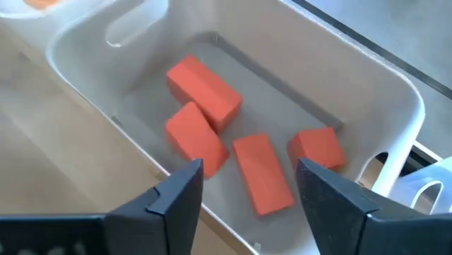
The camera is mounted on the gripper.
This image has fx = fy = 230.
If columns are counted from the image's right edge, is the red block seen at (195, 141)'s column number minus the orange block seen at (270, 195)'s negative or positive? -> positive
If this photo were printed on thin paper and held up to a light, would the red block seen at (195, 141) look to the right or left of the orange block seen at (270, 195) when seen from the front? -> left
